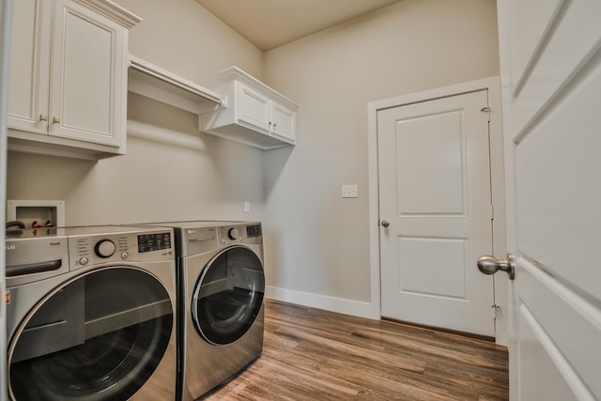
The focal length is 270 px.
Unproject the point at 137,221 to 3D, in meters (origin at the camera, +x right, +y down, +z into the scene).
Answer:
(-1.15, 0.15, 1.91)

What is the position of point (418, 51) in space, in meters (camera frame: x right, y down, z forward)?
(1.04, -1.32, 2.38)

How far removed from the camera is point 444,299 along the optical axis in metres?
2.24

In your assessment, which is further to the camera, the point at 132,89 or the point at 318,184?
the point at 318,184

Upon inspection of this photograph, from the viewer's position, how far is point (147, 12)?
2.01 metres

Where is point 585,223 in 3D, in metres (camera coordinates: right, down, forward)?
(0.36, 0.03, 0.34)

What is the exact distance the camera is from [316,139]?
284cm

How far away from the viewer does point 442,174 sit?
2258mm

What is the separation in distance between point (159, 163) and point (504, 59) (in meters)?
2.12

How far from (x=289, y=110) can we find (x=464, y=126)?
1.64m

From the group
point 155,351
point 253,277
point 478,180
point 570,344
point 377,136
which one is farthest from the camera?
point 377,136

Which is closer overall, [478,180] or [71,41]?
[71,41]

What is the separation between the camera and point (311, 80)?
2908 mm

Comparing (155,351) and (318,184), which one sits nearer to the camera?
(155,351)

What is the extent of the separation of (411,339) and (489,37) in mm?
2436

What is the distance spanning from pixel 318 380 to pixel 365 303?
1.08 meters

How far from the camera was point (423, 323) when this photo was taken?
2.32 metres

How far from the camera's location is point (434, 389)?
1517 millimetres

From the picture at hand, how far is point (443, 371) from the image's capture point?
1685 mm

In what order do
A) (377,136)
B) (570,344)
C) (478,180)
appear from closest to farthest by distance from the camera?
(570,344)
(478,180)
(377,136)

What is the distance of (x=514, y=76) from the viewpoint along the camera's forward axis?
0.69 meters

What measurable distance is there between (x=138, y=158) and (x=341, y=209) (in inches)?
70.4

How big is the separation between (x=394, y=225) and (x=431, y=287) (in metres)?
0.59
